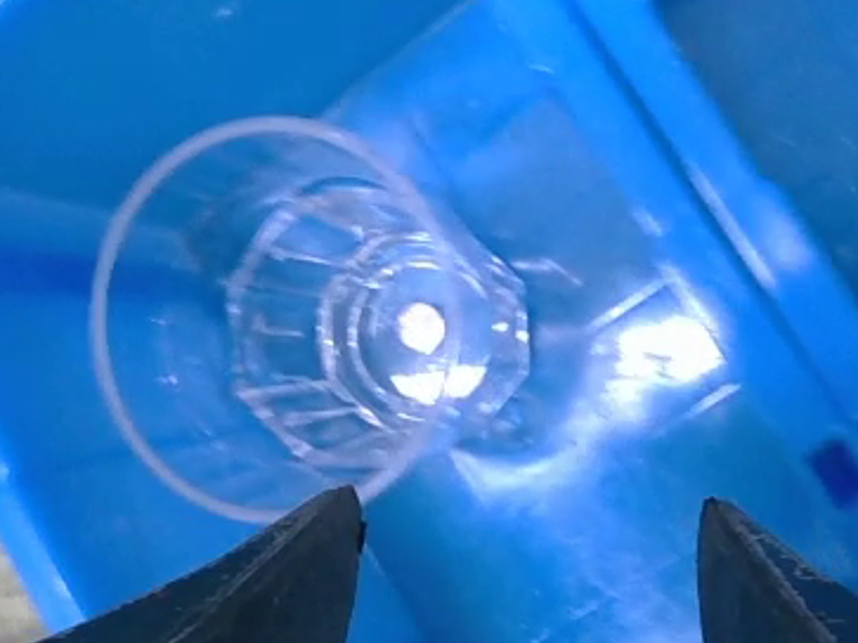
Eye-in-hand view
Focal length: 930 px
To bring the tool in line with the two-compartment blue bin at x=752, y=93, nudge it right.
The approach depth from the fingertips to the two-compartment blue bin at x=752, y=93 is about 14.7 centimetres.
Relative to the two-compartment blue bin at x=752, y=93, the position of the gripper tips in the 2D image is lower.
